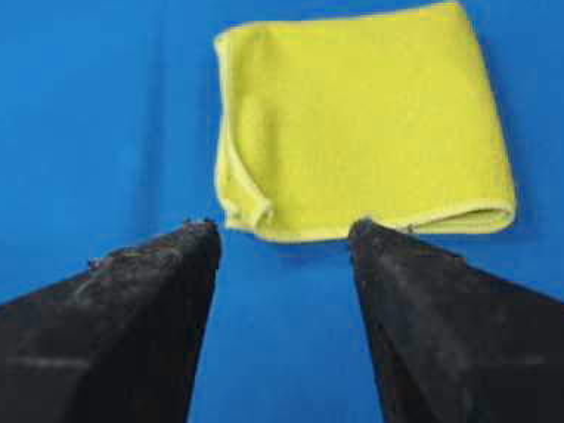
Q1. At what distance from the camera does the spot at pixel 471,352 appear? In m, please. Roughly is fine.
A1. Depth: 0.09 metres.

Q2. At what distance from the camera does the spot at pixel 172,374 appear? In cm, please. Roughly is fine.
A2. About 13 centimetres from the camera.

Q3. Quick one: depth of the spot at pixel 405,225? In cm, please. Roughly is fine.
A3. Approximately 44 centimetres.

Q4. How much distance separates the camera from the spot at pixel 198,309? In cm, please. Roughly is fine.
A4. Looks like 14 centimetres.

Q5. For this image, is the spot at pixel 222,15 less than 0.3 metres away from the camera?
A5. no

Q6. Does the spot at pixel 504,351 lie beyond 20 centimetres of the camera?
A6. no

